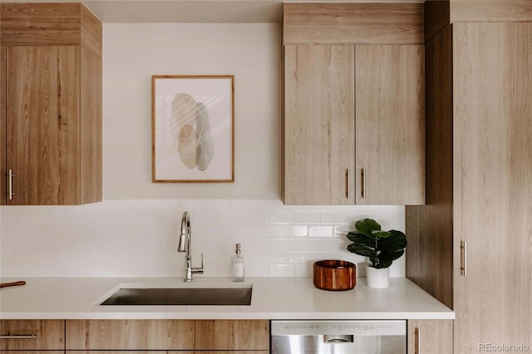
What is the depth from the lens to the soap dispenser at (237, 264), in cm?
230.5
